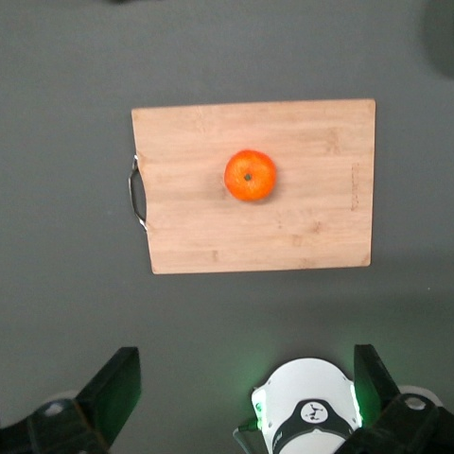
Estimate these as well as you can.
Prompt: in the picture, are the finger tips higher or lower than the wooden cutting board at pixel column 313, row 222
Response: lower

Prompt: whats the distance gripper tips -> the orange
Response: 32.9 centimeters

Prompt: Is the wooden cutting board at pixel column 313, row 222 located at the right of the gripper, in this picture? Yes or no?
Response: yes

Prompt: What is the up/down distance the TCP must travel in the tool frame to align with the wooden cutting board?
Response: up by 4.1 centimeters

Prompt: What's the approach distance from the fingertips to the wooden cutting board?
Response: 37.8 centimeters

